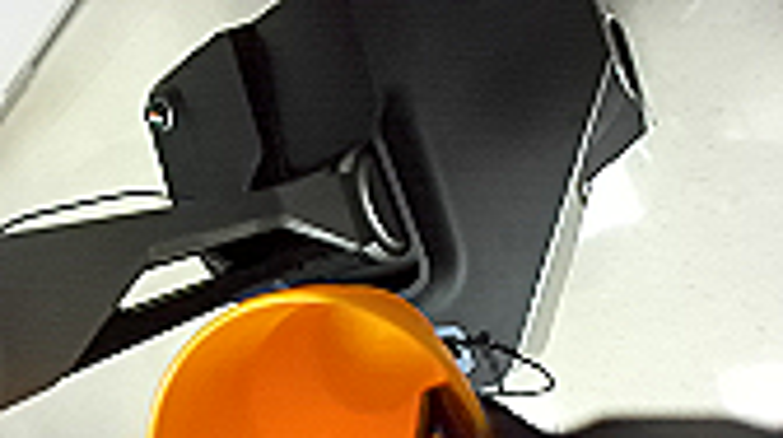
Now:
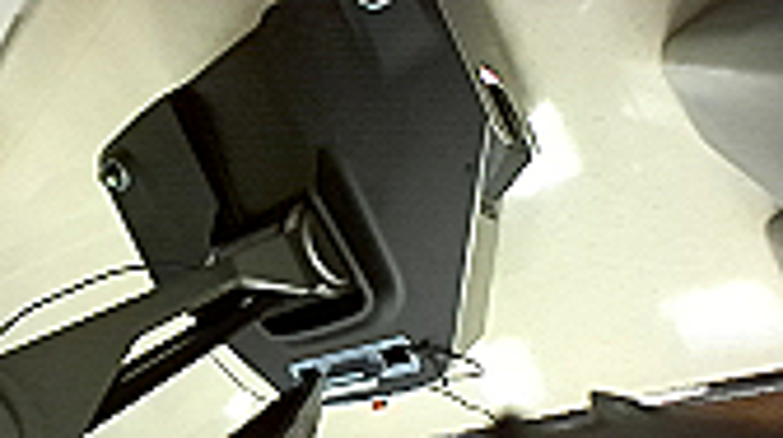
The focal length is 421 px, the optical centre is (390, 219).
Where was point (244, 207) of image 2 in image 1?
[291, 161]
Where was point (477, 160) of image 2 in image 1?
[589, 106]
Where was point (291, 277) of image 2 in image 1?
[340, 227]
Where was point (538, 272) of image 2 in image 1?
[613, 290]
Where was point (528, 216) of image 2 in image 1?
[611, 221]
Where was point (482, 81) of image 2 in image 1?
[603, 17]
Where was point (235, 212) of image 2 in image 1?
[280, 164]
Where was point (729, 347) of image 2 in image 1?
out of view
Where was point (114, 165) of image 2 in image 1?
[161, 103]
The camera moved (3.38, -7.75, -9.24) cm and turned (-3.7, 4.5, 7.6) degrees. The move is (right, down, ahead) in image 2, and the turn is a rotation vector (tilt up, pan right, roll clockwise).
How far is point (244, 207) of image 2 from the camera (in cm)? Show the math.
Same point in image 1: (291, 161)
Lens distortion: small
Without the rotation = (291, 161) rotated by (3.7, -4.5, -7.6) degrees = (245, 148)
Parallax in y = 148 - 207 = -59 px
Pixels from centre = 148 - 219 = -71 px
Depth = (focal length * move down - pixels from centre * move ahead) / parallax = (421 * (-7.75) - (-71) * (-9.24)) / (-59) = (-3262.75 - 656.04) / (-59) = -3918.79 / (-59) = 66.4 cm
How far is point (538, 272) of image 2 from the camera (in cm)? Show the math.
Same point in image 1: (613, 290)
Lens distortion: small
Without the rotation = (613, 290) rotated by (3.7, -4.5, -7.6) degrees = (576, 234)
Parallax in x = 576 - 538 = 38 px
Pixels from centre = 576 - 390 = 186 px
Depth = (focal length * move right - pixels from centre * move ahead) / parallax = (421 * 3.38 - 186 * (-9.24)) / 38 = (1422.98 - (-1718.64)) / 38 = 3141.62 / 38 = 82.7 cm
